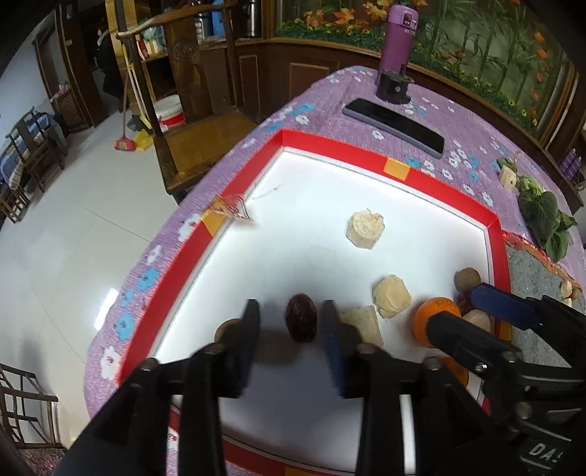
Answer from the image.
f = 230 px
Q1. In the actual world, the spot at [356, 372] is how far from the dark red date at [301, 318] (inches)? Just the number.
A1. 1.7

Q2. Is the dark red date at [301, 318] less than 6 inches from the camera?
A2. yes

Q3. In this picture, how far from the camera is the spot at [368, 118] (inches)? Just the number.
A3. 10.8

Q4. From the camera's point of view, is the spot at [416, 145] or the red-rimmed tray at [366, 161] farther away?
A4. spot at [416, 145]

